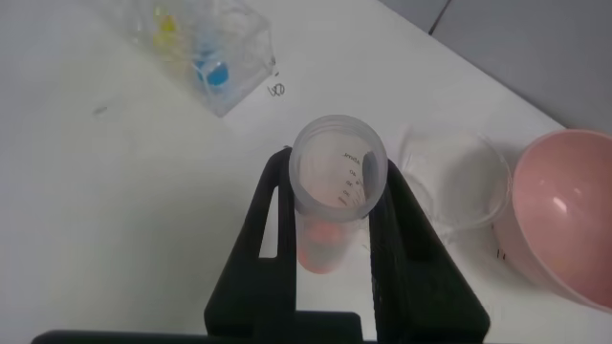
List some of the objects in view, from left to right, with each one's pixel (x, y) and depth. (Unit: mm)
- clear plastic cup: [457, 177], 325 mm
- pink bowl: [557, 231], 300 mm

